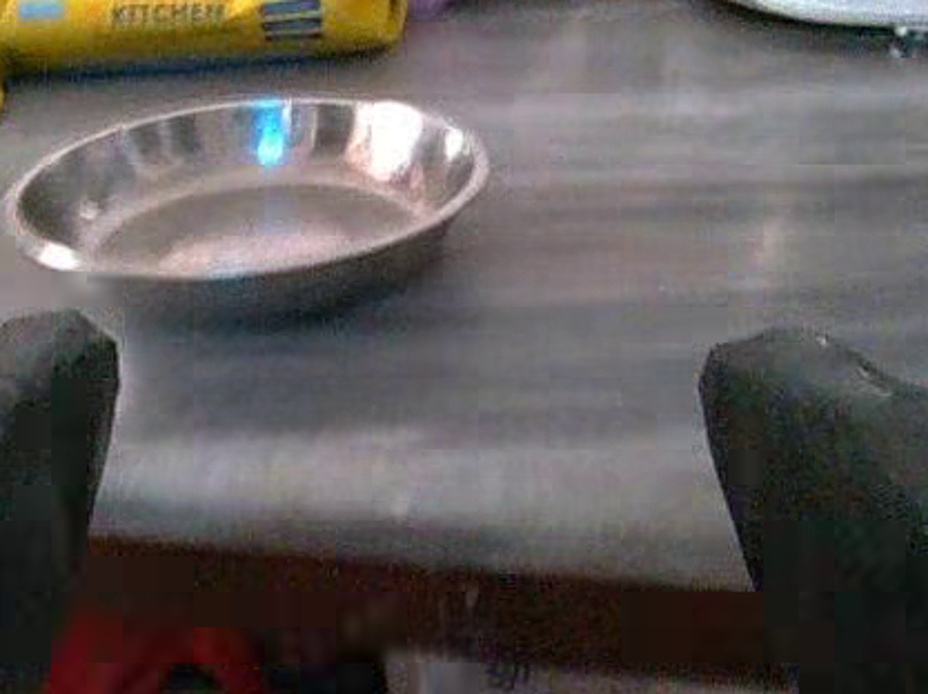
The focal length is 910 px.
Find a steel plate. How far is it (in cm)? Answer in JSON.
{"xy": [248, 199], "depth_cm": 34.5}
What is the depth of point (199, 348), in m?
0.264
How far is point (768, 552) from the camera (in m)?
0.089
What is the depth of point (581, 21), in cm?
60.3
